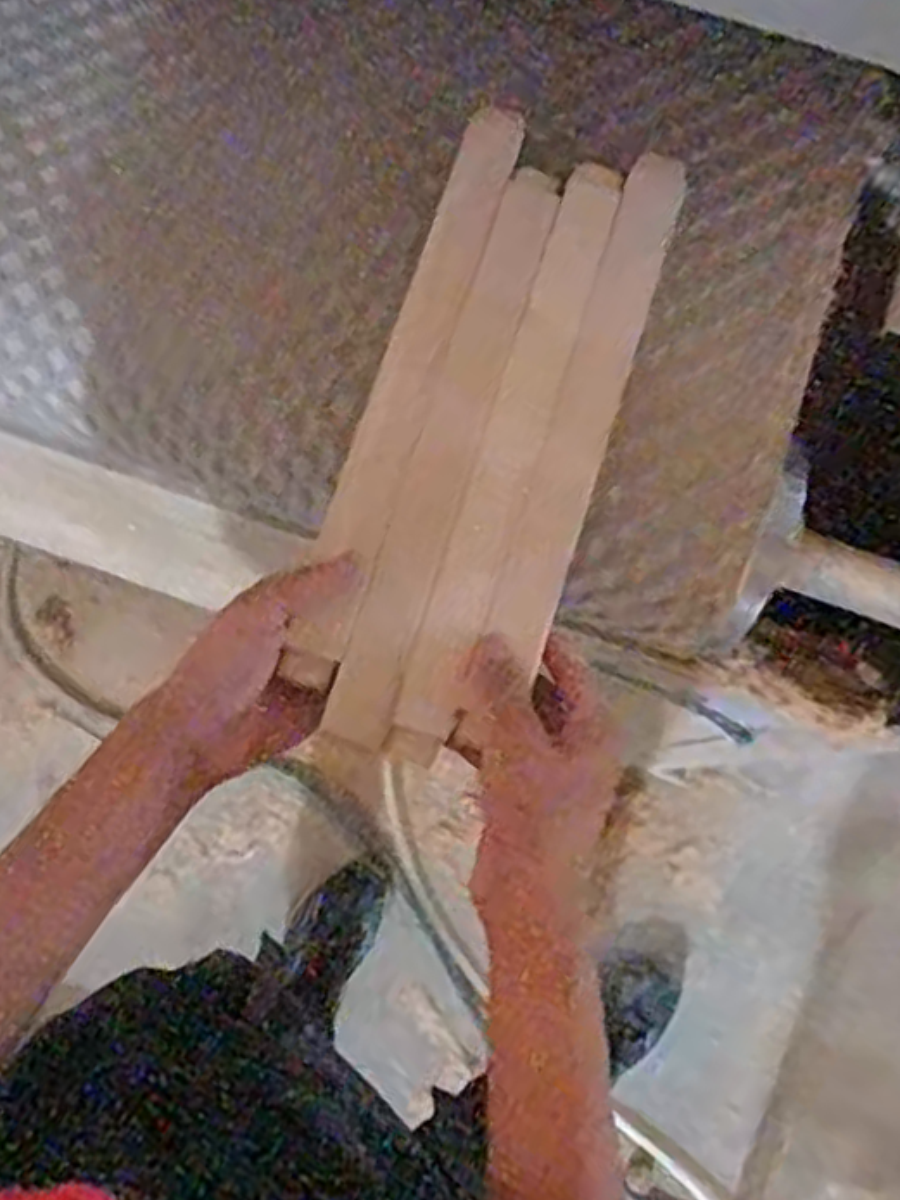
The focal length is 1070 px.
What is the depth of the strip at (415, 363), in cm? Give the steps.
Opposite edges: (500, 108), (300, 682)
Physical size ≈ 31.0 cm
Size in the image = √((500 - 300)² + (682 - 108)²) = 608 px
Depth = focal length × physical size / size in the image = 1070 × 31.0 / 608 = 54.6 cm
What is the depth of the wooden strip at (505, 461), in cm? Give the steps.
Opposite edges: (604, 167), (406, 754)
Physical size ≈ 31.3 cm
Size in the image = √((604 - 406)² + (754 - 167)²) = 619 px
Depth = focal length × physical size / size in the image = 1070 × 31.3 / 619 = 54.1 cm
